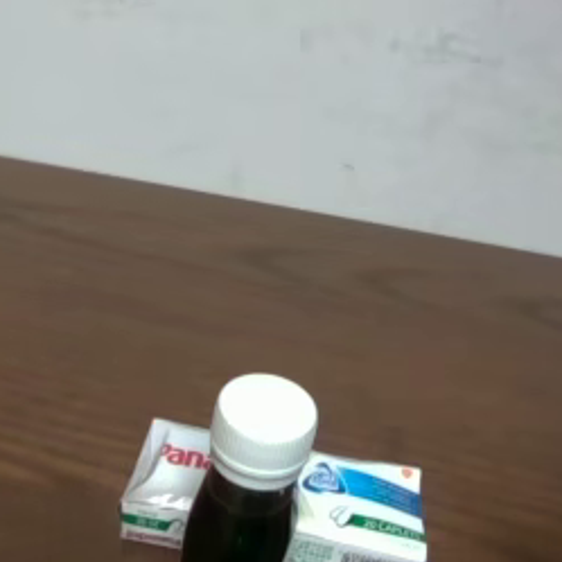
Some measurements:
The side of the image the white cap near [265, 416] must move toward to reach the Panadol box near [359, 540] is the right.
In image terms, the vertical direction the white cap near [265, 416] must move to reach the Panadol box near [359, 540] is down.
